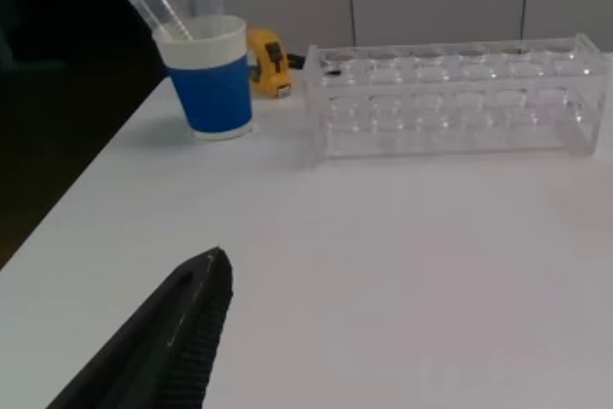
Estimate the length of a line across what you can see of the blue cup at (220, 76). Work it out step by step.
True size ≈ 6.3 cm
Endpoints: (176, 91), (246, 69)
Size in pixels = √((246 − 176)² + (91 − 69)²) = 73 px
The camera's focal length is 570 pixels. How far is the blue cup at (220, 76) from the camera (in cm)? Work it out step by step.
Depth = focal length × true size ÷ size in pixels = 570 × 6.3 ÷ 73 = 49.2 cm
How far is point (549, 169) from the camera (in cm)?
45.1
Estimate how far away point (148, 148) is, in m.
0.51
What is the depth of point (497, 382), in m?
0.29
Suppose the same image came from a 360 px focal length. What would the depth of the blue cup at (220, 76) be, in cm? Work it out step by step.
Depth = focal length × true size ÷ size in pixels = 360 × 6.3 ÷ 73 = 31.1 cm
